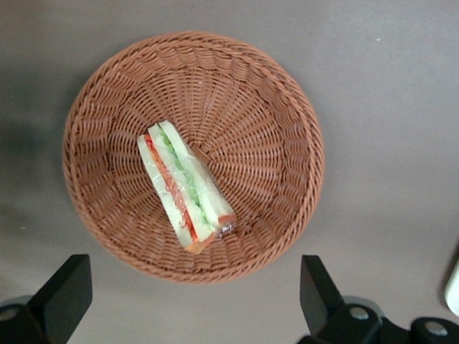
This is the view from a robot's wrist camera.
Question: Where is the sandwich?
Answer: in the basket

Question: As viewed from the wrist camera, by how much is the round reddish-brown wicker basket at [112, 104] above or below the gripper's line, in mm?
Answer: In the gripper frame, the vertical correction needed to align with the round reddish-brown wicker basket at [112, 104] is 57mm up.

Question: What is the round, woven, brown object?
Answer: a wicker basket

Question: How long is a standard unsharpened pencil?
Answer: A standard unsharpened pencil is about 19 cm long.

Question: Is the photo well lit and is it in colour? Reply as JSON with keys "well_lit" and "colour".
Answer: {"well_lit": true, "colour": true}

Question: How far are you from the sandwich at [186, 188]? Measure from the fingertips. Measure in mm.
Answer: The Euclidean distance from the gripper fingertips to the sandwich at [186, 188] is 205mm.

